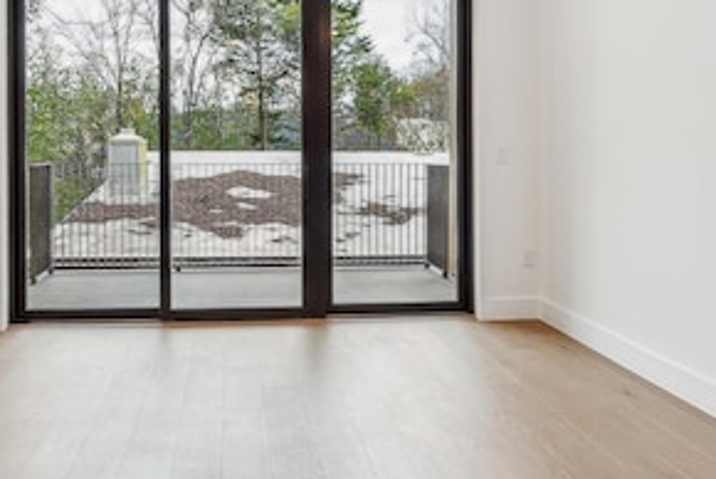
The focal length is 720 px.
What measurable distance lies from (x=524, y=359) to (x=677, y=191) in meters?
1.16

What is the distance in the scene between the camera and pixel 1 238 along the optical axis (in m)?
4.10

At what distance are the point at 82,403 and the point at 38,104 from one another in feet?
6.63

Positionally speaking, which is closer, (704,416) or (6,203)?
(704,416)

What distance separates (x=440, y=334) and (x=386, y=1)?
6.88 feet

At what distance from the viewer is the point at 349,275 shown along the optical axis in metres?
4.88

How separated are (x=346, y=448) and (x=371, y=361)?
1058mm

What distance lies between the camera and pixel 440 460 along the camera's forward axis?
8.87 feet

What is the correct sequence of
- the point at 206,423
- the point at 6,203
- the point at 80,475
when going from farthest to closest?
the point at 6,203 → the point at 206,423 → the point at 80,475

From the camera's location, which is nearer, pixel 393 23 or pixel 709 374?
pixel 709 374

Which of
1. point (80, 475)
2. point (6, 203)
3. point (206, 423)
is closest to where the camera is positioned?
point (80, 475)

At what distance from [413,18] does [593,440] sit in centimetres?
278

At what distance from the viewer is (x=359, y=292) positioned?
15.8 ft

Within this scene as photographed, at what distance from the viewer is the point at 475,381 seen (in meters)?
3.57

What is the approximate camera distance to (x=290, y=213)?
182 inches

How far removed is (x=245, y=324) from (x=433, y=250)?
1379 millimetres

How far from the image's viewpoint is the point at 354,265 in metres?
4.89

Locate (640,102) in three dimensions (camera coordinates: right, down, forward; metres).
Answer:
(1.35, -0.68, 3.60)

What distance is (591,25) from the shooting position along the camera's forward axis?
398 centimetres

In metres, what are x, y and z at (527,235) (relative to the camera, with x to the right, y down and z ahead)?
(1.05, -0.05, 4.79)

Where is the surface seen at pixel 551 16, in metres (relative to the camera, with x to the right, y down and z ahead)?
(1.17, -1.38, 4.39)

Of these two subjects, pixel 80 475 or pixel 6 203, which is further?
pixel 6 203

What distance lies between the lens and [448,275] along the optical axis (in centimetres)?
496
